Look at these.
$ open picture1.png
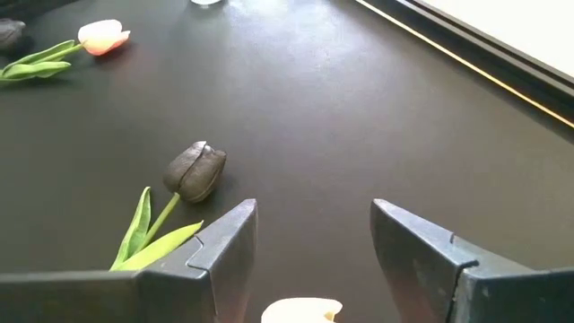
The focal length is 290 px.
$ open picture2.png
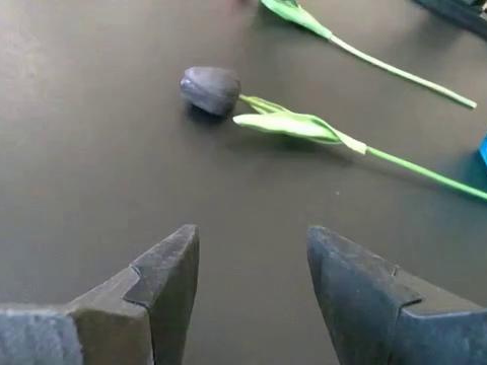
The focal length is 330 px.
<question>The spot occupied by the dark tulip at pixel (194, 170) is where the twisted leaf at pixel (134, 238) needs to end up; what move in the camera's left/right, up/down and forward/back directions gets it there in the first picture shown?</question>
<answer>41 mm to the right, then 47 mm up, then 2 mm forward</answer>
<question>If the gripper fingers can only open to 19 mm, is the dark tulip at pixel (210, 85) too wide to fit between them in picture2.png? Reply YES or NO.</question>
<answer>YES</answer>
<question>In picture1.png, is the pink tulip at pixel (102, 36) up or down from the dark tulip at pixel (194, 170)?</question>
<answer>up</answer>
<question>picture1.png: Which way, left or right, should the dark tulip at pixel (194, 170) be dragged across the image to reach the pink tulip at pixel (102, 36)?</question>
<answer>left</answer>
